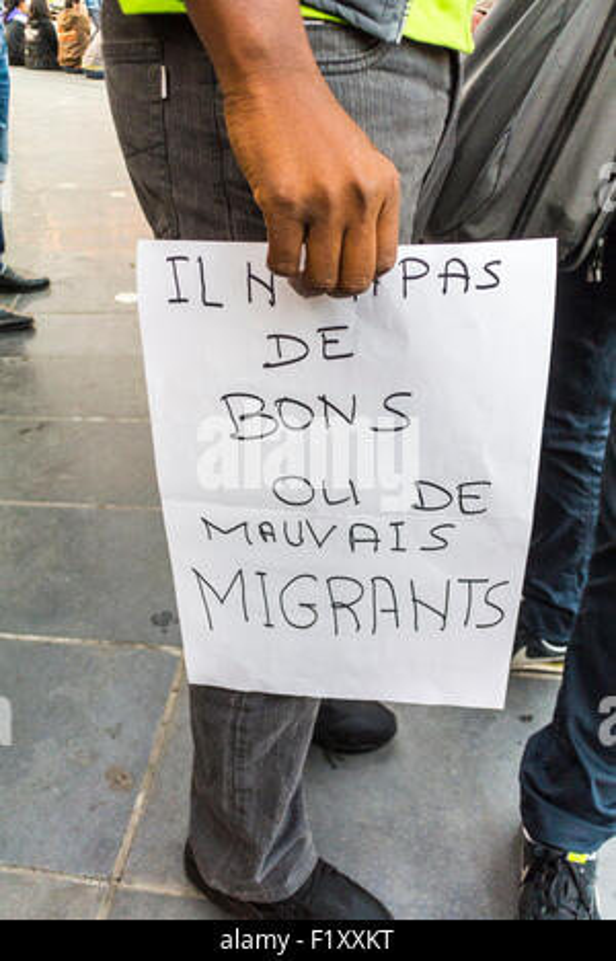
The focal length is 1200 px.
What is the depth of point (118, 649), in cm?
161.1
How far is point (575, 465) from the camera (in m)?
1.537
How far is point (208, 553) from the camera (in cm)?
109.5
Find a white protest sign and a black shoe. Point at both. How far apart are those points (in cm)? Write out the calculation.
White protest sign: pixel (350, 467), depth ≈ 105.2 cm
Black shoe: pixel (304, 902), depth ≈ 127.0 cm
Offset across the image ≈ 46.0 cm
Depth offset = 127.0 - 105.2 = 21.8 cm
Straight-line distance = sqrt(offset across the image^2 + depth offset^2) = sqrt(46.0^2 + 21.8^2) = 50.9 cm
